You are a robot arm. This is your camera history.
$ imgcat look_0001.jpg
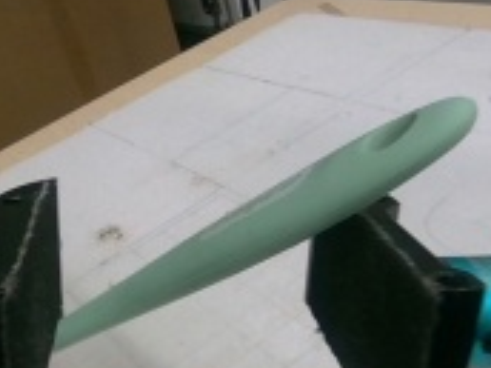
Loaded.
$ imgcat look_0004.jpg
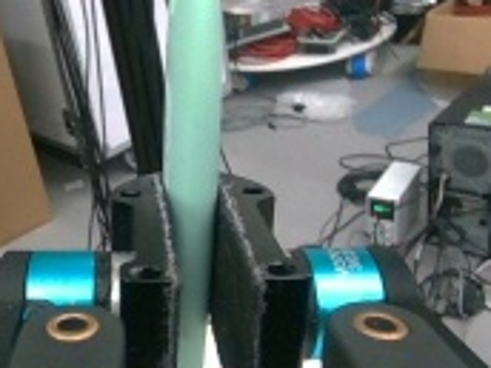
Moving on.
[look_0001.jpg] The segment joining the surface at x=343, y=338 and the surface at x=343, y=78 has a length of 441 millimetres.
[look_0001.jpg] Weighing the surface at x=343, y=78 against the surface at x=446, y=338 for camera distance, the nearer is the surface at x=446, y=338.
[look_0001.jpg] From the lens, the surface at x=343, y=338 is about 96 millimetres away.
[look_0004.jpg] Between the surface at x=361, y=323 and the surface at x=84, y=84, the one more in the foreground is the surface at x=361, y=323.
